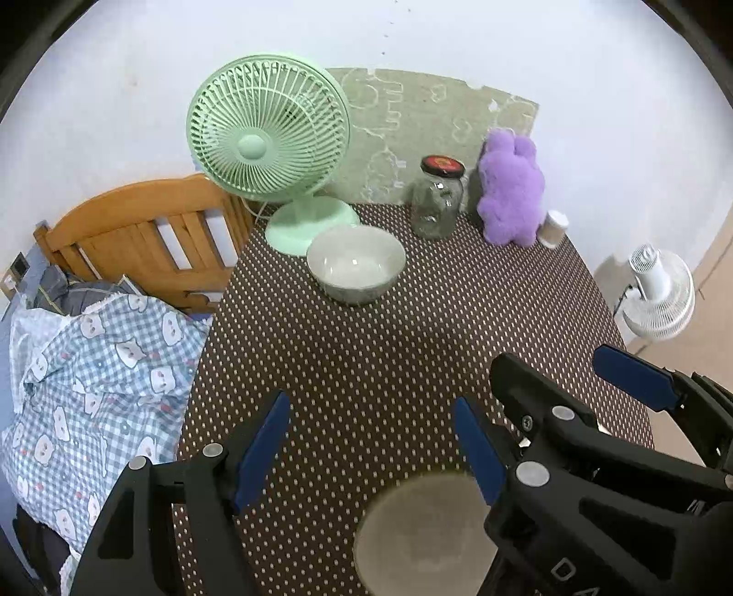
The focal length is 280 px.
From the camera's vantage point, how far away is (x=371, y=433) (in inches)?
11.13

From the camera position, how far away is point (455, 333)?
36.2cm

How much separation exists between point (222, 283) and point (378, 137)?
0.543m

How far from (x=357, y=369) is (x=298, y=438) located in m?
0.106

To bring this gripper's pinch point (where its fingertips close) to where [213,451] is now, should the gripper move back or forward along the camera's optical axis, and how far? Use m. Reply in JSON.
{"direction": "back", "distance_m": 0.061}

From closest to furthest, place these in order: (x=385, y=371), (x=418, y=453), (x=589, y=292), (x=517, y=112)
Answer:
1. (x=418, y=453)
2. (x=385, y=371)
3. (x=517, y=112)
4. (x=589, y=292)

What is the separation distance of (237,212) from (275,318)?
0.302m

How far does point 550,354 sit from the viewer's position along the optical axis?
0.343 metres

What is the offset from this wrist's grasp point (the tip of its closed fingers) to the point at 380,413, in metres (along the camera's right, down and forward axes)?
(0.012, 0.069, 0.165)

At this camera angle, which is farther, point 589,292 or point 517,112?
point 589,292

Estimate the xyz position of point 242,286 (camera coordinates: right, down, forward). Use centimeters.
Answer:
(-19.4, -5.0, 39.9)

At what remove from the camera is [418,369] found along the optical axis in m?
0.328

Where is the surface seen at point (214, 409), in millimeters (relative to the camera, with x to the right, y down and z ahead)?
(-183, 107, 286)

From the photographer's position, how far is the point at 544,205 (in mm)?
524

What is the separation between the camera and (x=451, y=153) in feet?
1.491

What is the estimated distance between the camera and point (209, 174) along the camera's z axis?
0.300 m

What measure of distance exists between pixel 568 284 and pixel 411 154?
386mm

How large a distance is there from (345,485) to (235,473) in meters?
0.222

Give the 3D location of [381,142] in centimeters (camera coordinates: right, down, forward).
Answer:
(2.3, -32.3, 44.5)

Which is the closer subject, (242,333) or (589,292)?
(242,333)

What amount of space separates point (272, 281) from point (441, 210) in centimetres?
28.5

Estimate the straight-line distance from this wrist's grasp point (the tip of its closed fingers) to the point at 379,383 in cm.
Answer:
19.2

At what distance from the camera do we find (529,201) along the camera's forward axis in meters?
0.416

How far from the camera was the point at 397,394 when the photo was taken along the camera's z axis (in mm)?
310

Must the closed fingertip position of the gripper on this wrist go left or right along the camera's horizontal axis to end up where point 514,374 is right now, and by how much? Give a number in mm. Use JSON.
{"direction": "right", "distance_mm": 52}

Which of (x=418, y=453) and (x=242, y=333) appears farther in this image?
(x=242, y=333)

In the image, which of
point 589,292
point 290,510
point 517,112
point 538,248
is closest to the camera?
point 290,510
